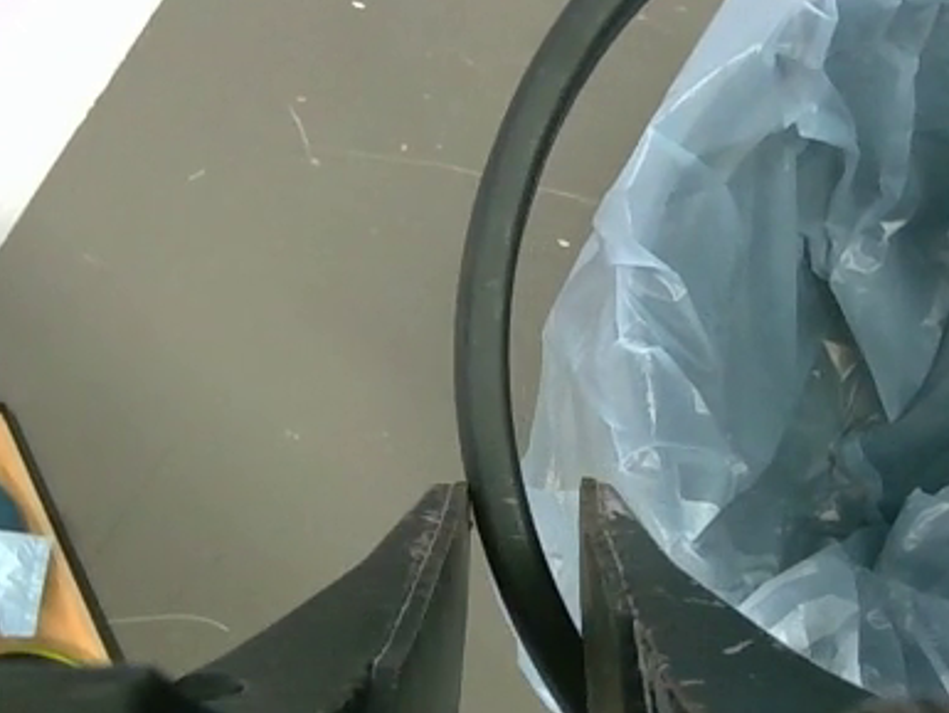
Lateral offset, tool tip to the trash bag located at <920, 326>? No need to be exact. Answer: 16cm to the right
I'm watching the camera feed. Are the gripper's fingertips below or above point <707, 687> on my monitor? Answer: above
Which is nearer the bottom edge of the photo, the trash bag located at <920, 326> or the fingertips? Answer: the fingertips
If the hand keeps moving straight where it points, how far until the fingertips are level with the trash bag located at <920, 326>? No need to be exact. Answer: ~18cm
